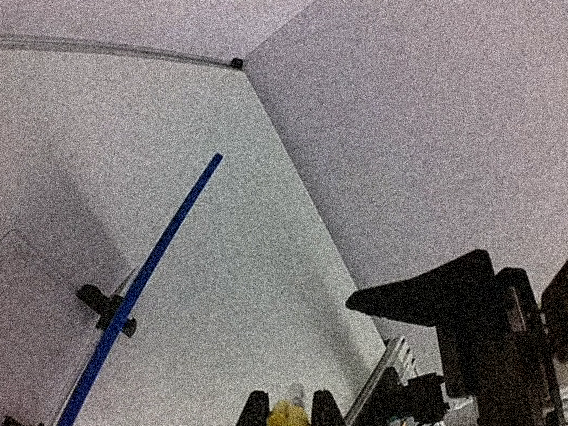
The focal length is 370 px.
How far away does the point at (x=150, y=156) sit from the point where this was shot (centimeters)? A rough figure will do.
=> 49 cm
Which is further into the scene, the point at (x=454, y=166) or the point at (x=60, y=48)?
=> the point at (x=454, y=166)
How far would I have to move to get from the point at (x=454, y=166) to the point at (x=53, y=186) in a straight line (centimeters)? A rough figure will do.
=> 66 cm
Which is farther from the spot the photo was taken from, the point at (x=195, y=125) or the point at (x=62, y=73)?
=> the point at (x=195, y=125)
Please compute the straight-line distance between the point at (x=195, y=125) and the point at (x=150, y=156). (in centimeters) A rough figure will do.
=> 13 cm
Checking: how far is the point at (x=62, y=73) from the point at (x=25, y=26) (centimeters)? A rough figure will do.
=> 10 cm
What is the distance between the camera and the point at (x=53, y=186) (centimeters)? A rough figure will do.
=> 36 cm
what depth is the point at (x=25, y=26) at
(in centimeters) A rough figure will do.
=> 39 cm
